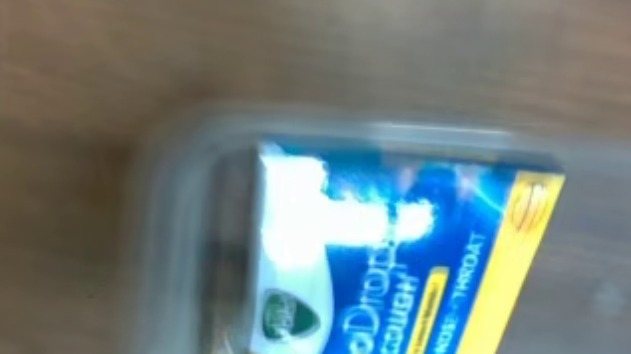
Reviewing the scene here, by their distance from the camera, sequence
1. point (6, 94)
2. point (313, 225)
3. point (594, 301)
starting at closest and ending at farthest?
point (313, 225), point (6, 94), point (594, 301)

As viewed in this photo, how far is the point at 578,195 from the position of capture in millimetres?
255

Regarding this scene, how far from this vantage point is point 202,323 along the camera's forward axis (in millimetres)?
254

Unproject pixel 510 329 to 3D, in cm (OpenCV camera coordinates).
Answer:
(7.5, 6.0, 26.3)

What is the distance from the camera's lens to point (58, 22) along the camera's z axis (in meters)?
0.23

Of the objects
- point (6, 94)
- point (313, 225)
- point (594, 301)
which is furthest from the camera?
point (594, 301)

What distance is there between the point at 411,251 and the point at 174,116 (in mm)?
100

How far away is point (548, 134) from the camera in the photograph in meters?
0.25

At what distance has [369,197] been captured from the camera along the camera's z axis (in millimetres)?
194

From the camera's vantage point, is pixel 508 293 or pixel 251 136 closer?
pixel 508 293

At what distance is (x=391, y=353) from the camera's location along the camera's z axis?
212 mm

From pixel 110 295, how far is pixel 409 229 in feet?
0.41

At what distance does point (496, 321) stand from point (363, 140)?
7.9cm

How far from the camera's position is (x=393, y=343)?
0.690 feet

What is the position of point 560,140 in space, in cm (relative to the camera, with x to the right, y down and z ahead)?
(8.5, -1.2, 25.0)

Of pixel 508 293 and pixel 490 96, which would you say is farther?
pixel 490 96

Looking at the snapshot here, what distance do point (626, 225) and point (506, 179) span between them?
8.8 centimetres

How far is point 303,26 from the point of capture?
0.776 ft

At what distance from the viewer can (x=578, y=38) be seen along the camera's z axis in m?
0.24

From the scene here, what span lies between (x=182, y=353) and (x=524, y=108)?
0.522ft

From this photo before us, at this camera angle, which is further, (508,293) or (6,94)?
(6,94)

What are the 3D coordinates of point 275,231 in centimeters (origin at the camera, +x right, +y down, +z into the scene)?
(-1.2, 1.7, 19.5)
